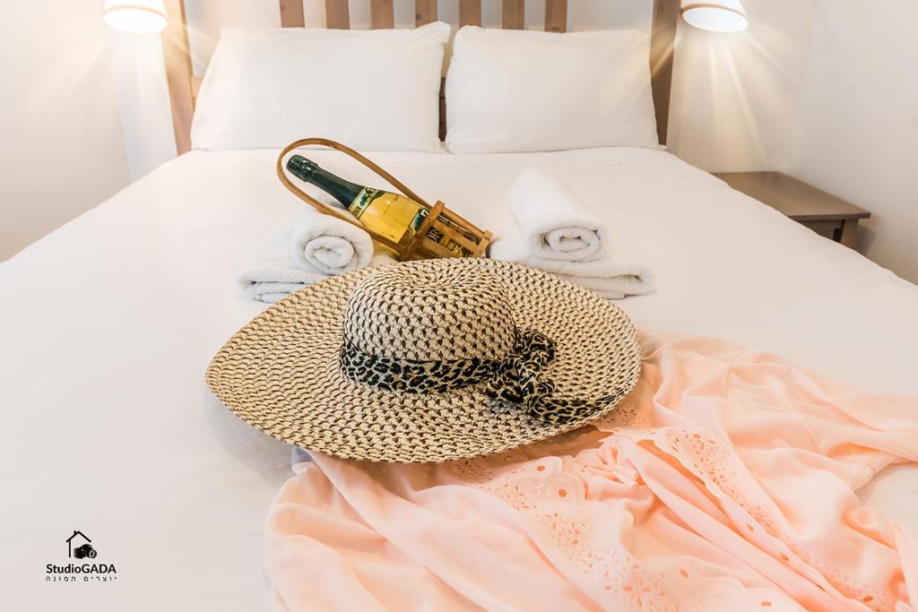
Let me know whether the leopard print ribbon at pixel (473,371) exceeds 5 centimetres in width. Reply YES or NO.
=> NO
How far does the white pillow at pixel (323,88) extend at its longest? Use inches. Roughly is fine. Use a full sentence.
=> In real life, the white pillow at pixel (323,88) is about 21 inches long.
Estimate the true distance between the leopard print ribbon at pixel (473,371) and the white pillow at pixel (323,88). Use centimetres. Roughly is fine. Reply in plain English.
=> Straight-line distance, the leopard print ribbon at pixel (473,371) to the white pillow at pixel (323,88): 139 centimetres.
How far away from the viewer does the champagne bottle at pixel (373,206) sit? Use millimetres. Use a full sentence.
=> Seen from the camera, the champagne bottle at pixel (373,206) lies at a depth of 1629 millimetres.
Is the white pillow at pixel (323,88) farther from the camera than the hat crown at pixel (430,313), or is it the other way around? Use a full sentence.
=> Comparing the hat crown at pixel (430,313) and the white pillow at pixel (323,88), the more distant object is the white pillow.
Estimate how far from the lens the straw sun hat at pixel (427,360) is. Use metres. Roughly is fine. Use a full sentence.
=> The camera is separated from the straw sun hat at pixel (427,360) by 1.18 metres.
